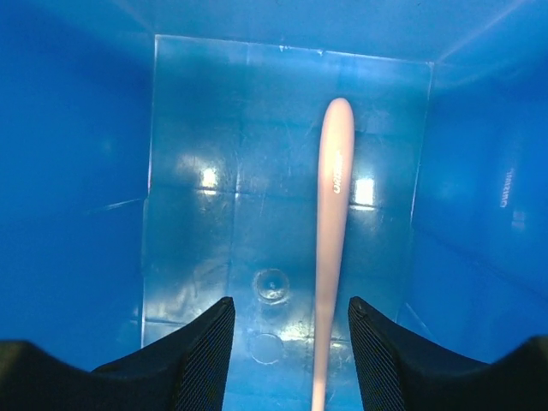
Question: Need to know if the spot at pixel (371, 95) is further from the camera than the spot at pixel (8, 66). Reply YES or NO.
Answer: YES.

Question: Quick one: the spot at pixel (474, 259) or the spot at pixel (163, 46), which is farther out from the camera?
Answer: spot at pixel (163, 46)

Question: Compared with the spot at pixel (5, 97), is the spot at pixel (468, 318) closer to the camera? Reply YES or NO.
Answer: NO.

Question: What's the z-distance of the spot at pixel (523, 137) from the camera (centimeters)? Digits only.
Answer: 9.5

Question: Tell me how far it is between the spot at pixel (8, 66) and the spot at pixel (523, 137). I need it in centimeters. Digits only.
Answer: 13.1

